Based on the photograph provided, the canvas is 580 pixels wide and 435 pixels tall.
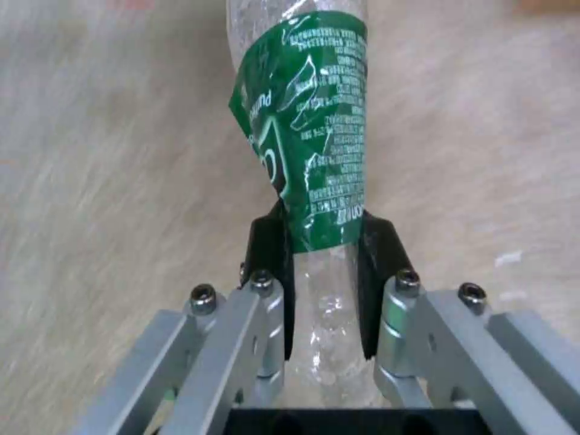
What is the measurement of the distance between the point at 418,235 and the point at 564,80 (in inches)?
12.93

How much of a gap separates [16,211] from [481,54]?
550mm

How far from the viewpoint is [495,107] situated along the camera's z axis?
384 mm

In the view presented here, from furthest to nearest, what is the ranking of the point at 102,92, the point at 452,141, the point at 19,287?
the point at 452,141 > the point at 102,92 > the point at 19,287

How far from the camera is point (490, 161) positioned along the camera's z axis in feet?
1.169

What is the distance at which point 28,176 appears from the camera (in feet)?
0.842

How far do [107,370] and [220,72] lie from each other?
0.239m

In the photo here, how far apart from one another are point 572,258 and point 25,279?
549mm

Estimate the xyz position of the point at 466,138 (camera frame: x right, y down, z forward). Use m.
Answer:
(0.217, -0.075, 0.360)

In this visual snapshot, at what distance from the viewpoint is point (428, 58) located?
0.386 m

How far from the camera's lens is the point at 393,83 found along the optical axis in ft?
1.189

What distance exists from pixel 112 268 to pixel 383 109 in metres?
0.309

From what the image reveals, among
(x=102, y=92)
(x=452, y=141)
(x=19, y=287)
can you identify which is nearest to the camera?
(x=19, y=287)

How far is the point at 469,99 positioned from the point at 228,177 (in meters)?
0.318

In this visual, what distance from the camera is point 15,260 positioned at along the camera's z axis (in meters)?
0.237

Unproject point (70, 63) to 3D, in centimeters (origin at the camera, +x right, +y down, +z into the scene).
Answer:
(-22.0, -11.7, 29.3)

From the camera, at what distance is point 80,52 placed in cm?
29.8

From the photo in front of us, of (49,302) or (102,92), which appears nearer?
(49,302)

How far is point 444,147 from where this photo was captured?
35.0cm

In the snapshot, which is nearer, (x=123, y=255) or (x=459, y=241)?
(x=123, y=255)

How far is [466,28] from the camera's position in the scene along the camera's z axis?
1.367 feet

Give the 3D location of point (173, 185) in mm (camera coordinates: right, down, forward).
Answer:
(-110, -24, 278)

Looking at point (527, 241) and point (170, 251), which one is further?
point (527, 241)
